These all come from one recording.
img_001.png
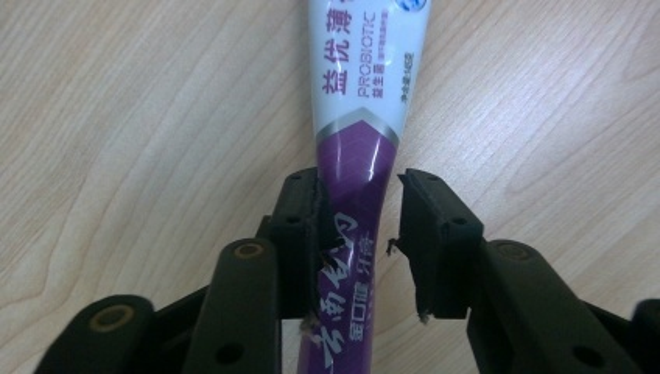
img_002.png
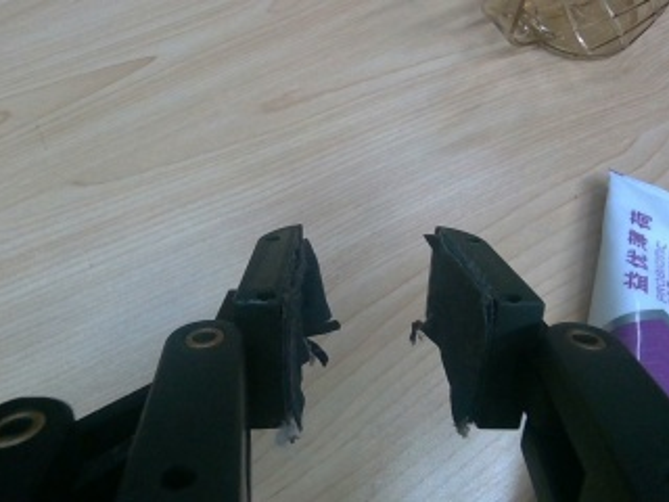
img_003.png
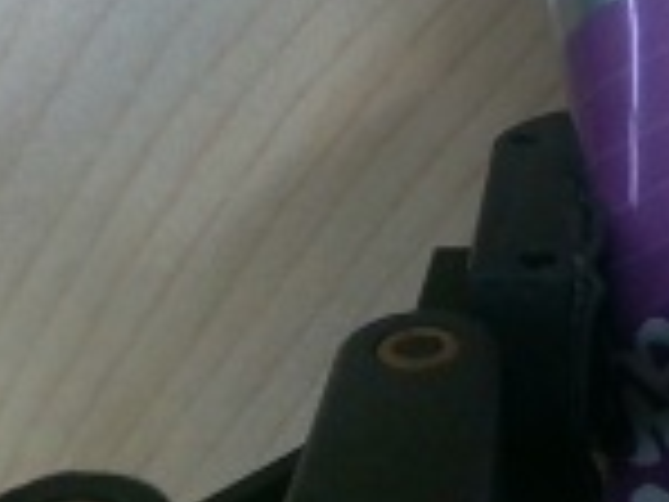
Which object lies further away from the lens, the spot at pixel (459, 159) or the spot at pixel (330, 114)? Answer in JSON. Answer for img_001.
{"value": "spot at pixel (459, 159)"}
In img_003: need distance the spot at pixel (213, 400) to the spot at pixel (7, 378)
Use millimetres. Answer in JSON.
{"value_mm": 26}
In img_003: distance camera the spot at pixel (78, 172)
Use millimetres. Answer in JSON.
{"value_mm": 130}
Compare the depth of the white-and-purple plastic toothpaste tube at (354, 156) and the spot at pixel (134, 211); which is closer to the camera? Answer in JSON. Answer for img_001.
{"value": "white-and-purple plastic toothpaste tube at (354, 156)"}
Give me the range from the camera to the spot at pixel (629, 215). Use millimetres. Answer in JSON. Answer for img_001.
{"value_mm": 133}
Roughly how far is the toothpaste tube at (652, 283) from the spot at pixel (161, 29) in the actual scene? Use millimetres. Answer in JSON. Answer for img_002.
{"value_mm": 246}
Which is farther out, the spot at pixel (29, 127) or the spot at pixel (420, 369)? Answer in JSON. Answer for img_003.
{"value": "spot at pixel (29, 127)"}
